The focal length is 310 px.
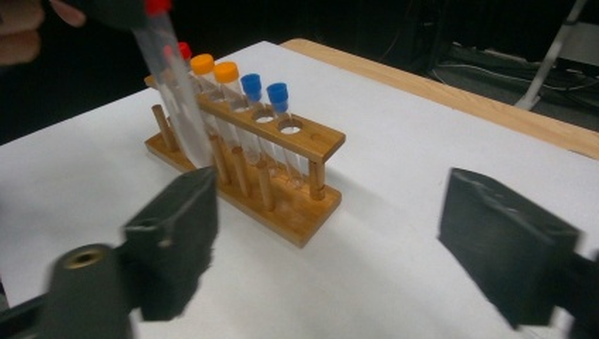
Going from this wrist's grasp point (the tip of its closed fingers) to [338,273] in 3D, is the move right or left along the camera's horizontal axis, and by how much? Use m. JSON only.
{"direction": "right", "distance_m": 0.024}

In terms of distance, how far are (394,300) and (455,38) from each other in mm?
2162

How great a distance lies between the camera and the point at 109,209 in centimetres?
31.5

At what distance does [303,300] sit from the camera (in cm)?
24.0

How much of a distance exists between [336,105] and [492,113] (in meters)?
0.228

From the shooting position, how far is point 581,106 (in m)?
1.471

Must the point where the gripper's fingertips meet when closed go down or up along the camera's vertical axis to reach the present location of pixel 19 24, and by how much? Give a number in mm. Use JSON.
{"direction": "up", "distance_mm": 91}

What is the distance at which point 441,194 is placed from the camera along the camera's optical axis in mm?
312

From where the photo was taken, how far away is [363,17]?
1.458 m

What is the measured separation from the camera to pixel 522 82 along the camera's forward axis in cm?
164.4

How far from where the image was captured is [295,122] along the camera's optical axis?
0.268 meters

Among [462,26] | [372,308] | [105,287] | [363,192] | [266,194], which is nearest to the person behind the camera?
[105,287]

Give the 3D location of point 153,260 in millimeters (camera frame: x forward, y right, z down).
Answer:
(66, -31, 20)

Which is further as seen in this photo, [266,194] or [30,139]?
[30,139]

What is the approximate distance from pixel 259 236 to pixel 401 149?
0.199 m

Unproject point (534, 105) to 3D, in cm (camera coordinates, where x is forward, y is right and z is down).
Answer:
(149.4, 116.1, -31.9)

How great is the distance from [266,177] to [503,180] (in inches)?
9.92

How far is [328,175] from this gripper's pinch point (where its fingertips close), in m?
0.228

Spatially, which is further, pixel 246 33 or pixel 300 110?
pixel 246 33

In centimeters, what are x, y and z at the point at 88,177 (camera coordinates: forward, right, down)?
(35.3, -24.4, 0.8)

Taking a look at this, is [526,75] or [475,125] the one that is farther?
[526,75]

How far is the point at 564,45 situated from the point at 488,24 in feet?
2.022

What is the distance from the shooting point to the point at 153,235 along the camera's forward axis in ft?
0.210

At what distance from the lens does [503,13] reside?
175.7 cm

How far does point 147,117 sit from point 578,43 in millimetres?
1697

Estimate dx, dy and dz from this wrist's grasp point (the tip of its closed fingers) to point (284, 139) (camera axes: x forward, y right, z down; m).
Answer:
(0.139, -0.020, -0.034)

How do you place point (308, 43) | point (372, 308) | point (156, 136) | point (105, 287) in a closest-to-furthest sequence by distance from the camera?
point (105, 287), point (372, 308), point (156, 136), point (308, 43)
